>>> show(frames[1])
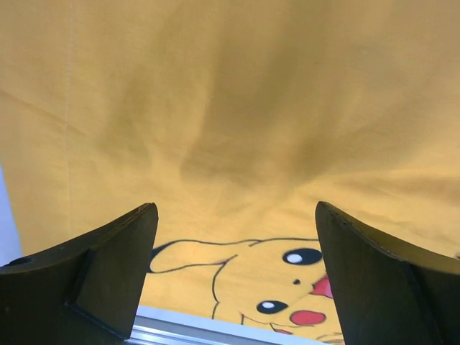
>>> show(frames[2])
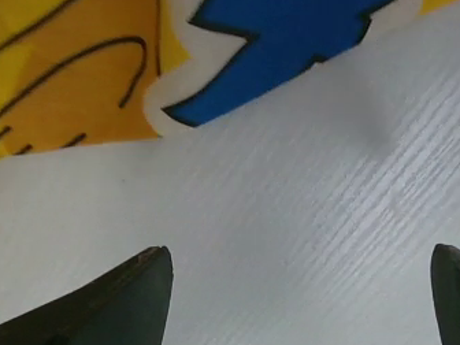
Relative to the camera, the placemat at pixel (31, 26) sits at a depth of 15.9 centimeters.
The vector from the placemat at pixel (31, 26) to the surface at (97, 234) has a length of 7.2 centimeters.
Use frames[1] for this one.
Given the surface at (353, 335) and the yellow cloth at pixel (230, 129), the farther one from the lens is the yellow cloth at pixel (230, 129).
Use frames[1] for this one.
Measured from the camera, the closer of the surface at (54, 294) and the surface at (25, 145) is the surface at (54, 294).
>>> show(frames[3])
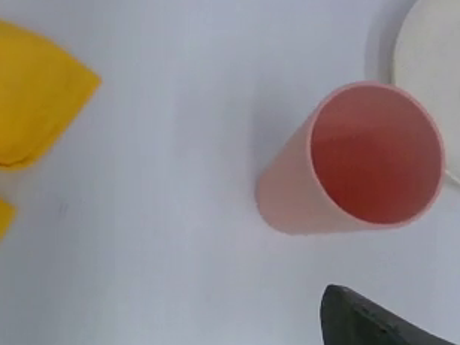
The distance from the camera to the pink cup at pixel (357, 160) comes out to 42.1 centimeters.
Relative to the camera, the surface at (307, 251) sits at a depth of 46.2 centimeters.
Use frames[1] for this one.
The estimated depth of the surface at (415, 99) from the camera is 12.6 centimeters.
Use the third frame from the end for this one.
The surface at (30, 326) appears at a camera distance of 6.2 centimeters.
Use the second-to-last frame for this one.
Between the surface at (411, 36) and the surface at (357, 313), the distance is 10.6 centimeters.
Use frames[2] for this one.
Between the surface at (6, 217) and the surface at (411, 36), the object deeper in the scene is the surface at (6, 217).
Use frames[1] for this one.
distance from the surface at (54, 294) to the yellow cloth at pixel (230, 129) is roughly 10.2 centimeters
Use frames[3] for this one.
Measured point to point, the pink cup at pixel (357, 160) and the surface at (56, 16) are 25.1 centimeters apart.
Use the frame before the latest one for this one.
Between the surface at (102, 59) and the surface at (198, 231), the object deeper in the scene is the surface at (198, 231).
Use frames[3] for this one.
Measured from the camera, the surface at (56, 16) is 45.2 centimeters away.
